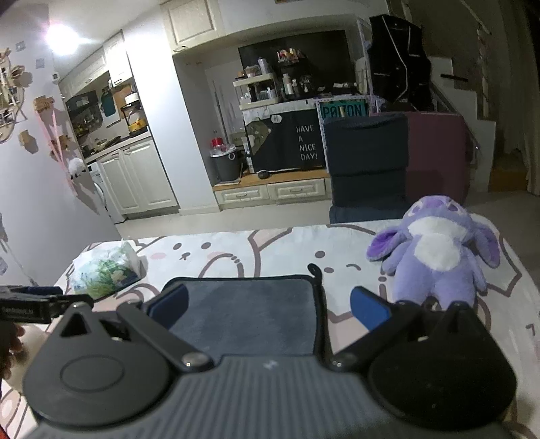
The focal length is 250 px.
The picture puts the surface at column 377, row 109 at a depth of 153 centimeters.
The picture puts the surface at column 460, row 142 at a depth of 134 centimeters.
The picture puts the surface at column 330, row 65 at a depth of 177 centimeters.
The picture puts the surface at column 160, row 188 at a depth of 233 centimeters.
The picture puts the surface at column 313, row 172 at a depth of 203 centimeters.
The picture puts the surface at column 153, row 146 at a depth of 205 centimeters.
